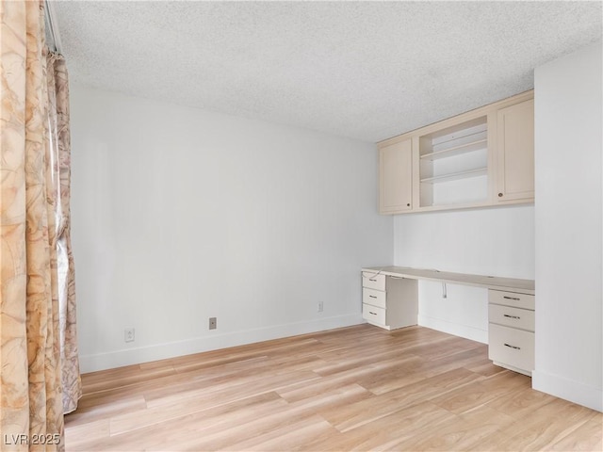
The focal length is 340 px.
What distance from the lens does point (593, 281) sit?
7.54 feet

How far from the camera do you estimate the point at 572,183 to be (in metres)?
2.41

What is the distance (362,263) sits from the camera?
15.1 feet

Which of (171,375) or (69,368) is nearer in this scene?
(69,368)

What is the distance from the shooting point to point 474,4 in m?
1.89

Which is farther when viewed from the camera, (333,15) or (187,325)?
(187,325)

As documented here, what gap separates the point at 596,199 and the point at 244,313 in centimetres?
315

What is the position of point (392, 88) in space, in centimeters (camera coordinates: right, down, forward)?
(79, -120, 299)

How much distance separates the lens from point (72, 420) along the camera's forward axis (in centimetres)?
220

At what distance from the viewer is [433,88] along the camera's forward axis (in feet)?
9.76

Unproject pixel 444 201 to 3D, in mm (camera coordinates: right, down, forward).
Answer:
(1732, -292, 4156)

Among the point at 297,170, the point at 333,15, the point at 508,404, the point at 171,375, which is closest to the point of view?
the point at 333,15

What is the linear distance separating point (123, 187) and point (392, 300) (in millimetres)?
3239

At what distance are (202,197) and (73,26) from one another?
1.71m

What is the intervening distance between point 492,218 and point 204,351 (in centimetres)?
334

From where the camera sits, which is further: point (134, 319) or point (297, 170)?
point (297, 170)

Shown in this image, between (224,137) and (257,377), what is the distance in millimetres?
2373

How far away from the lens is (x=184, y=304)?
3.37 meters

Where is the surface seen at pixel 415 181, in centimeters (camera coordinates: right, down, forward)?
(138, -54, 415)

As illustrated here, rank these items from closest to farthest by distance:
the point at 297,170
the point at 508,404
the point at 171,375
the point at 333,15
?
1. the point at 333,15
2. the point at 508,404
3. the point at 171,375
4. the point at 297,170

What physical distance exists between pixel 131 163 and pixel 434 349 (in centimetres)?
348

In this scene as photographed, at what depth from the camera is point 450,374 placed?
2.90 m

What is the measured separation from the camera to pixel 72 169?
291 centimetres
